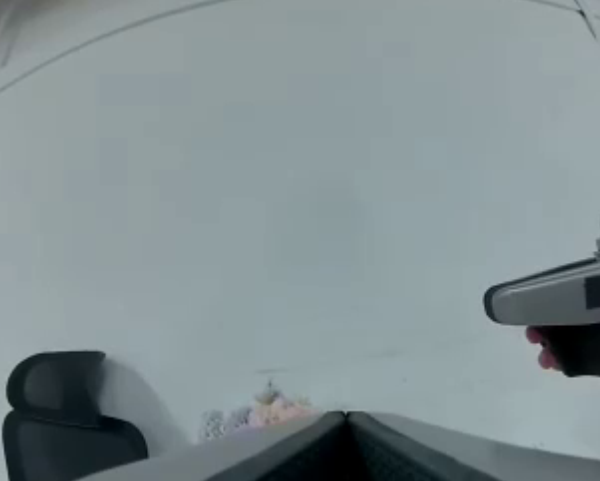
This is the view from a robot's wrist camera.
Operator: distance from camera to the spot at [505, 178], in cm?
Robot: 62.5 cm.
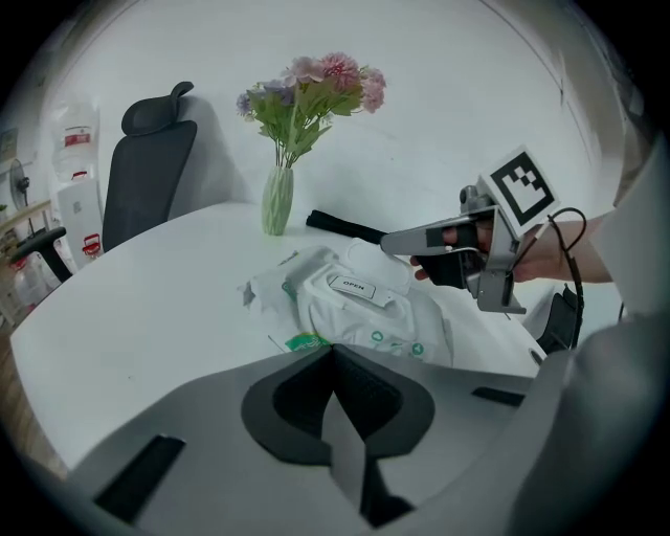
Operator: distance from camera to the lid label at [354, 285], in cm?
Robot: 14.1 cm.
